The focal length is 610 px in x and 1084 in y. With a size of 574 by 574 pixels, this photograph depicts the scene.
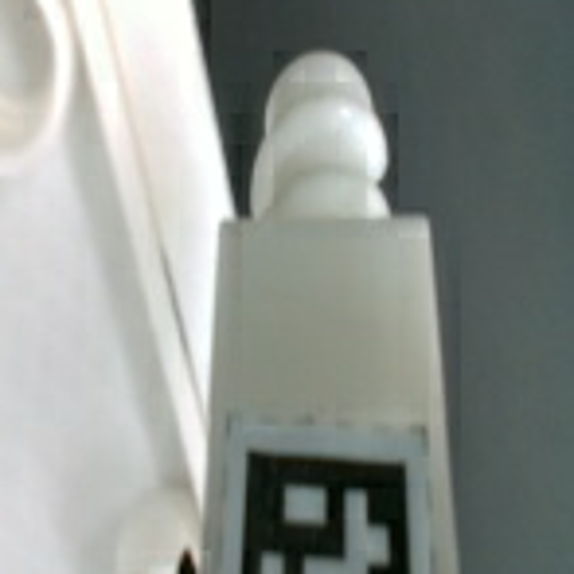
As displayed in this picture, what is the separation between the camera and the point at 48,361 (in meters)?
0.196

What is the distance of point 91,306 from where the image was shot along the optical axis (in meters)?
0.196

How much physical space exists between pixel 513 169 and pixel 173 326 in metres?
0.126

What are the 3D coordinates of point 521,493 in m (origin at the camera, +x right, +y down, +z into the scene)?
(0.095, 0.047, 0.253)

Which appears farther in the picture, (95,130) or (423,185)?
(423,185)

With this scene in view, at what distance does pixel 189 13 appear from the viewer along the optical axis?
0.163m

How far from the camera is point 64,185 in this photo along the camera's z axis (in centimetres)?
18.6

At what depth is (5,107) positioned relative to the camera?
17.2 centimetres

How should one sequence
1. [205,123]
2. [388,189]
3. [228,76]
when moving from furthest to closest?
[388,189], [228,76], [205,123]

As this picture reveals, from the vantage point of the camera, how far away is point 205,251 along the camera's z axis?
0.174 meters

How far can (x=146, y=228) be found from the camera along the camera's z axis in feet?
0.556

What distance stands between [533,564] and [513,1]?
0.134m

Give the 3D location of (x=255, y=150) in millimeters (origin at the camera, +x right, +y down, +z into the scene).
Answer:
(-10, -25, 199)

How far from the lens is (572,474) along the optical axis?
25.7 centimetres

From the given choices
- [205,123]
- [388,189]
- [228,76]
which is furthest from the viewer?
[388,189]

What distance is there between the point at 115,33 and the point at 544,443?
0.617ft

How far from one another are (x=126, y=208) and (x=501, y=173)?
5.18 inches

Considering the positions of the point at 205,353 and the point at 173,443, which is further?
the point at 173,443

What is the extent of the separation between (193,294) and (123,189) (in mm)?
26

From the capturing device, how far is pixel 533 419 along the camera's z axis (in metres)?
0.247

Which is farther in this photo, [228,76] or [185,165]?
[228,76]

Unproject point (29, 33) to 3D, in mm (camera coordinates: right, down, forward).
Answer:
(-71, -39, 171)
